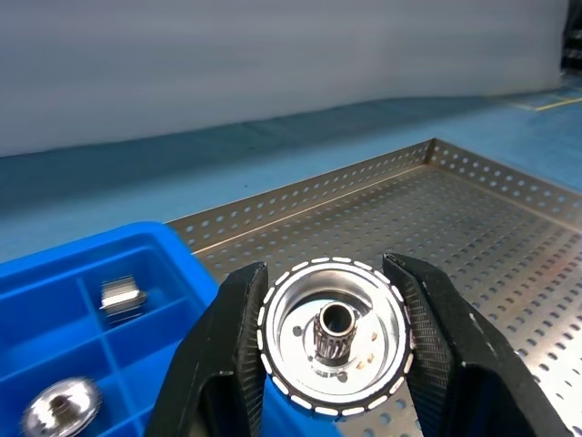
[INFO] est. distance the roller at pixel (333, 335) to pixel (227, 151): 46.5 cm.
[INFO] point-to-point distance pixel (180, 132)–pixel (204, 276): 38.6 cm.
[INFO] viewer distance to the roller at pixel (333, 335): 7.7 cm.
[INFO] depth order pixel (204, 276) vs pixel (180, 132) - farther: Pixel (180, 132).
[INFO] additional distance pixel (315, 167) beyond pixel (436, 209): 7.7 cm.
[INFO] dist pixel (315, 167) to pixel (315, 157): 3.1 cm.
